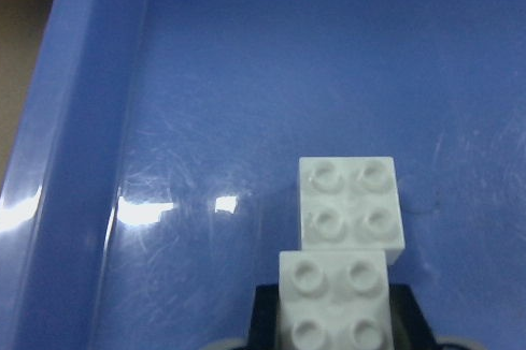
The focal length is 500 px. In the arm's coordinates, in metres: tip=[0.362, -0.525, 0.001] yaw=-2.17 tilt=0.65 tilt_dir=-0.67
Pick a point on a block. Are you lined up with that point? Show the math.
Block: pixel (335, 323)
Where the gripper would land if lowered straight down: (333, 319)
Error right in the picture ≈ -0.002 m
Error up in the picture ≈ -0.006 m
Picture right, in the arm's axes = (cos(yaw), sin(yaw)) = (cos(-2.17), sin(-2.17)) = (-0.564, -0.826)
Picture up, in the arm's axes = (-sin(yaw), cos(yaw)) = (0.826, -0.564)
Move = error right × picture right + error up × picture up = -0.002 × (-0.564, -0.826) + (-0.006) × (0.826, -0.564) = (-0.004, 0.005) m
New position = tip + move = (0.362, -0.525) + (-0.004, 0.005) = (0.358, -0.520) m
Length of the move = √((-0.004)² + 0.005²) = 0.006 m
Lined up (within 0.02 m)? 0.006 < 0.02, so yes
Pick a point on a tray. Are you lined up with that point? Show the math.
Tray: pixel (242, 29)
Where the gripper would land if lowered straight down: (333, 319)
Error right in the picture ≈ -0.035 m
Error up in the picture ≈ 0.122 m
Picture right, in the arm's axes = (cos(yaw), sin(yaw)) = (cos(-2.17), sin(-2.17)) = (-0.564, -0.826)
Picture up, in the arm's axes = (-sin(yaw), cos(yaw)) = (0.826, -0.564)
Move = error right × picture right + error up × picture up = -0.035 × (-0.564, -0.826) + 0.122 × (0.826, -0.564) = (0.121, -0.040) m
New position = tip + move = (0.362, -0.525) + (0.121, -0.040) = (0.483, -0.565) m
Length of the move = √(0.121² + (-0.040)²) = 0.127 m
Lined up (within 0.02 m)? 0.127 ≥ 0.02, so no
